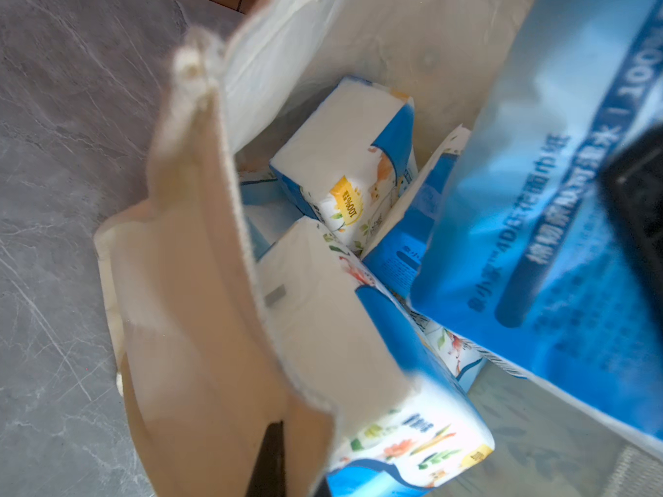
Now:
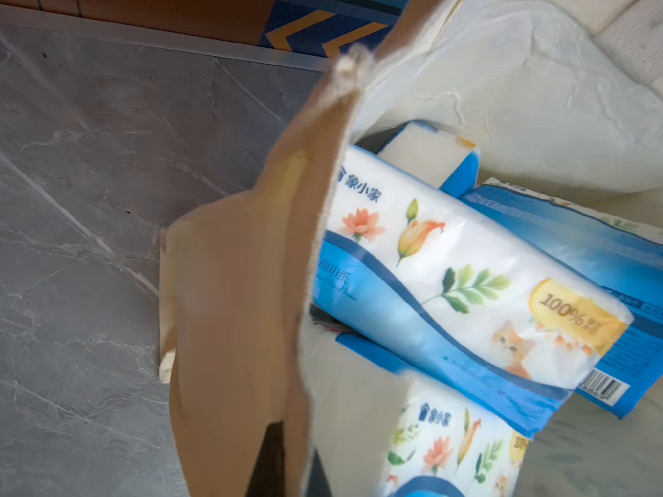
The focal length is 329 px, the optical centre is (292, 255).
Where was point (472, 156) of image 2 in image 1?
moved
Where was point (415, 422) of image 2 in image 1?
moved
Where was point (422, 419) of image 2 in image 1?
moved
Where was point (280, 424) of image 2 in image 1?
on the gripper
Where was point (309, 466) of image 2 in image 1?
on the gripper
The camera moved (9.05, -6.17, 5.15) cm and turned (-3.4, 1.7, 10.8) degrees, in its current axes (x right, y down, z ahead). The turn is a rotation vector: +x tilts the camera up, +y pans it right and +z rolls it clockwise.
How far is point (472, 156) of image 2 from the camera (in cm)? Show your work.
Match in image 1: it moved, so can't triangulate
Depth by eye ≈ 16.4 cm
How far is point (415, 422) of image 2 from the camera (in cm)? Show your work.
Match in image 1: it moved, so can't triangulate
Depth by eye ≈ 11.7 cm
